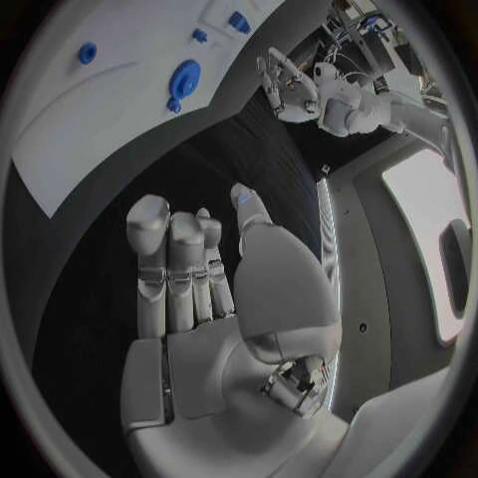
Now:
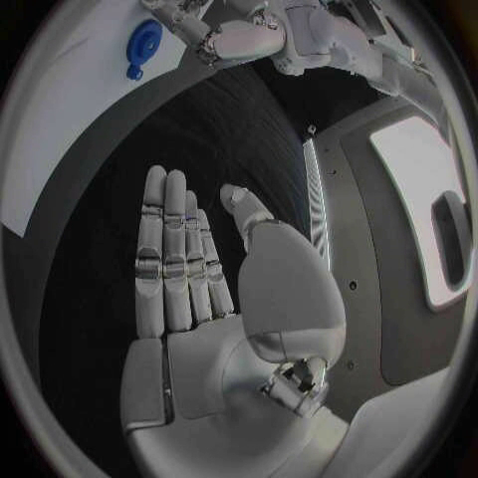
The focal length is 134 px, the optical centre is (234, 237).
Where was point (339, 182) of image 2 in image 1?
[351, 222]
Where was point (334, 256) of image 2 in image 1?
[344, 297]
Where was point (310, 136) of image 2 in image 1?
[324, 176]
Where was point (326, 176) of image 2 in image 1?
[338, 216]
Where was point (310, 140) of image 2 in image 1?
[323, 180]
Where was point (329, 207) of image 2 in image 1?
[341, 247]
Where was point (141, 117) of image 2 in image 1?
[172, 143]
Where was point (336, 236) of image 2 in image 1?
[347, 276]
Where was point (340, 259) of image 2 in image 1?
[350, 300]
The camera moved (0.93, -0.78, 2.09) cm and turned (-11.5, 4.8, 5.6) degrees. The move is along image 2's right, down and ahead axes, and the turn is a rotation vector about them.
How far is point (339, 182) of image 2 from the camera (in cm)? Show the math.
Match in image 1: (351, 222)
Lens distortion: too large to triangulate
Depth ≈ 169.2 cm
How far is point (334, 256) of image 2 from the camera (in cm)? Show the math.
Match in image 1: (344, 297)
Lens distortion: too large to triangulate
Depth ≈ 151.3 cm
